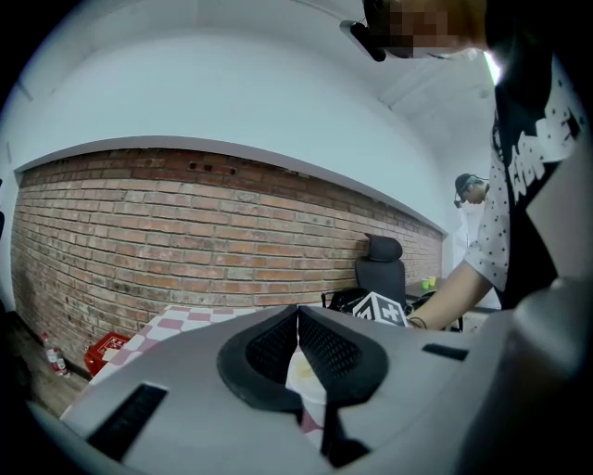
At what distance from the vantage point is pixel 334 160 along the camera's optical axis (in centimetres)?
67.9

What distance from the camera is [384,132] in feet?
3.245

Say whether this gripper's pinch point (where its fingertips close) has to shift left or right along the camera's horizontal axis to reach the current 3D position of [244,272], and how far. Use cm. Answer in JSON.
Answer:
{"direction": "left", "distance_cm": 23.9}

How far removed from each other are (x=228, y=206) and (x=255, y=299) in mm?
444

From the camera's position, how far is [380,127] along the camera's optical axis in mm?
975

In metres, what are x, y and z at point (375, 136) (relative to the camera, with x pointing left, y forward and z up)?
(-0.653, 0.904, 0.818)

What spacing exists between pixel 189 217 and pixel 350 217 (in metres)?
0.894

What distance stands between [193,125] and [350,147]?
0.850 meters

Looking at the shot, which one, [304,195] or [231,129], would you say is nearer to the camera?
[231,129]

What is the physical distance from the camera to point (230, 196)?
59.9 centimetres

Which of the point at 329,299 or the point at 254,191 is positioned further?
the point at 254,191

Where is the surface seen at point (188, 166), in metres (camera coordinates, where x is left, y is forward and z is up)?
(0.509, 0.526, 0.335)

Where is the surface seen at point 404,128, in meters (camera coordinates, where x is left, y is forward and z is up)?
(-1.425, 1.273, 1.424)

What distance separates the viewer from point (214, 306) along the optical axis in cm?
52.8

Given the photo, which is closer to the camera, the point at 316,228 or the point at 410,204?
the point at 316,228

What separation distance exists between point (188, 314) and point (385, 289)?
1014 millimetres

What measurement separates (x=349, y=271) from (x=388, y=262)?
270 mm

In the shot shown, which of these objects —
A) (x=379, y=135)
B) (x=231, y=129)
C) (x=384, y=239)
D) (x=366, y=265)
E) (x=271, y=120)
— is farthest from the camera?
(x=379, y=135)

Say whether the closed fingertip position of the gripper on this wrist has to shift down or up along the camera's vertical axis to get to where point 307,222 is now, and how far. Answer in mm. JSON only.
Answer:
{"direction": "up", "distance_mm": 132}

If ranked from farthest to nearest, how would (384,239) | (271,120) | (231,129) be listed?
(384,239)
(271,120)
(231,129)

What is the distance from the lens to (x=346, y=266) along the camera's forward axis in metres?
0.819

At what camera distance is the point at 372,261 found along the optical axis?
74.4cm

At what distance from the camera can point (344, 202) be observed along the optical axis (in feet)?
2.817

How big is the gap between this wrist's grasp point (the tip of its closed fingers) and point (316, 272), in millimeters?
649

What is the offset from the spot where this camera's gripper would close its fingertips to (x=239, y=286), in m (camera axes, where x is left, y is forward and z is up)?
(0.260, 0.472, -0.168)

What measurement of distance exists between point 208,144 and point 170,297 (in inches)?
26.74

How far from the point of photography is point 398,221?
1130 millimetres
